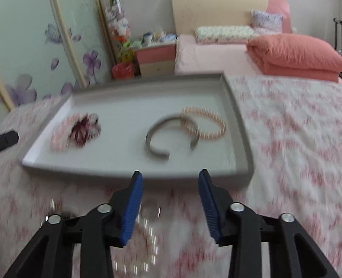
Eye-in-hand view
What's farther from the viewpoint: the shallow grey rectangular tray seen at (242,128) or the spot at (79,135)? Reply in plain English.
Of the shallow grey rectangular tray seen at (242,128) and the spot at (79,135), the camera is farther from the spot at (79,135).
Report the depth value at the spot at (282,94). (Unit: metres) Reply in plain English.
In this image, the depth of the spot at (282,94) is roughly 0.269 metres.
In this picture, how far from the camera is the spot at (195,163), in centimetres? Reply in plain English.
In this image, the depth of the spot at (195,163) is roughly 19.4 centimetres.
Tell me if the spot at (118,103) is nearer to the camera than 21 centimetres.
No.
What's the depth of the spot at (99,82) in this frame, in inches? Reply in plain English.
The camera is separated from the spot at (99,82) by 69.4 inches.
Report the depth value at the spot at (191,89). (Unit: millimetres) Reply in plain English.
The spot at (191,89) lies at roughly 298 millimetres from the camera.
